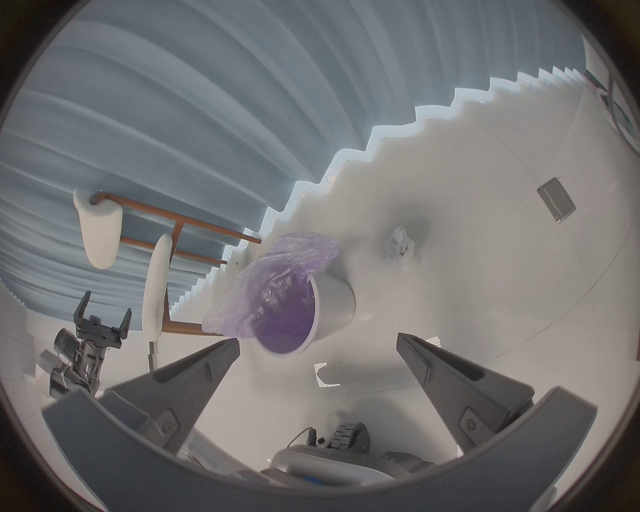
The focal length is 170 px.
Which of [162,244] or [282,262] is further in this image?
[162,244]

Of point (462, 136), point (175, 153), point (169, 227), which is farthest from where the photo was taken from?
point (169, 227)

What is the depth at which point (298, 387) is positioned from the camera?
56.0 cm

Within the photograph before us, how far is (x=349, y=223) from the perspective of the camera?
60.9cm

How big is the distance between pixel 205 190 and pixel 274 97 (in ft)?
1.425

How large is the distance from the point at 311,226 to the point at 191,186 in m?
0.507

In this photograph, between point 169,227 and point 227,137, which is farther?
point 169,227

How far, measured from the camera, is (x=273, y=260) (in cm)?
38.1

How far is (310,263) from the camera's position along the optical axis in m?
0.351

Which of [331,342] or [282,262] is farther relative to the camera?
[331,342]

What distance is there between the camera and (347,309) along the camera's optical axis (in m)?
0.462

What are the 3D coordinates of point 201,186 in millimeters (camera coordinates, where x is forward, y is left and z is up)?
(576, 469, 274)

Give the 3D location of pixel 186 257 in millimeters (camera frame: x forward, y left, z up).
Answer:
(814, 734, -7)

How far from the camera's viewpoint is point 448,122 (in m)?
0.457

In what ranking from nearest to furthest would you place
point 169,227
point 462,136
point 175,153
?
point 175,153 < point 462,136 < point 169,227

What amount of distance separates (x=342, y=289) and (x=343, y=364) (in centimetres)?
25.9

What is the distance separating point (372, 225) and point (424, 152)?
333 mm

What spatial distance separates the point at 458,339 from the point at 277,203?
2.654 ft

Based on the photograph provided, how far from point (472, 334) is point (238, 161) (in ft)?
2.895

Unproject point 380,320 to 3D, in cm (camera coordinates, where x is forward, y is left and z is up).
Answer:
(47.4, -17.7, -18.6)

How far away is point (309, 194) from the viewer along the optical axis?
2.495 feet

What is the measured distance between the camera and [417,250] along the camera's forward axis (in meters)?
0.461

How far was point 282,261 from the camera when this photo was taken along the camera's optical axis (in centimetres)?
37.8
